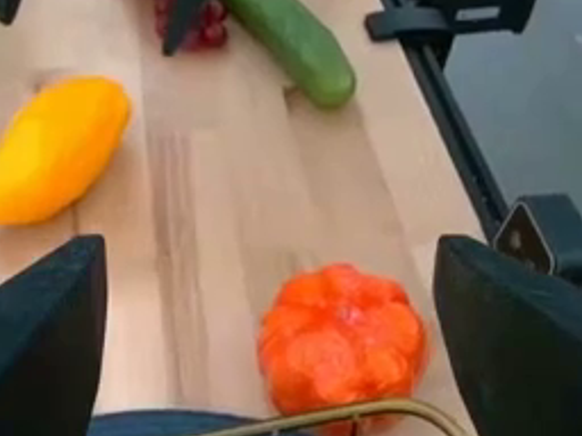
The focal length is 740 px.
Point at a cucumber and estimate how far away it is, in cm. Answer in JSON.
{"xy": [264, 5], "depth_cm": 50.9}
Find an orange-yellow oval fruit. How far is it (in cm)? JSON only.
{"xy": [46, 164], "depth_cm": 40.3}
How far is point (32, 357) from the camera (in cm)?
7.4
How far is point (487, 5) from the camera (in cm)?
76.3
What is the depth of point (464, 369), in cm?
9.5
